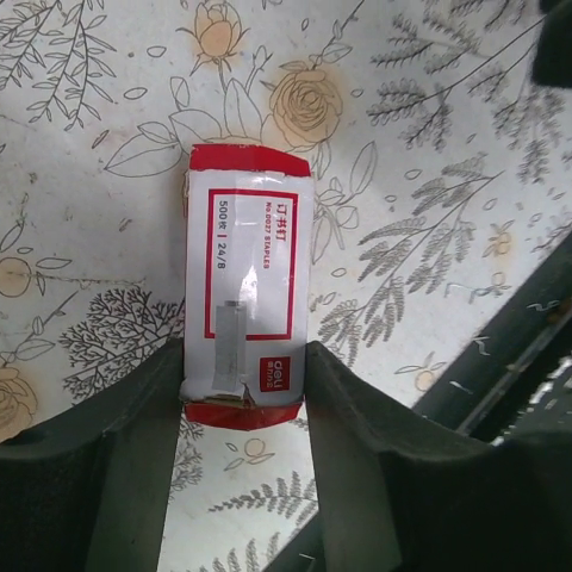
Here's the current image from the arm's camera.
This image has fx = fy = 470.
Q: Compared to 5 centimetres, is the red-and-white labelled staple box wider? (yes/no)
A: No
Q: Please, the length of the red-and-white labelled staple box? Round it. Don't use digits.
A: Eight centimetres
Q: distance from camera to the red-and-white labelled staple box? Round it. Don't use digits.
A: Thirteen centimetres
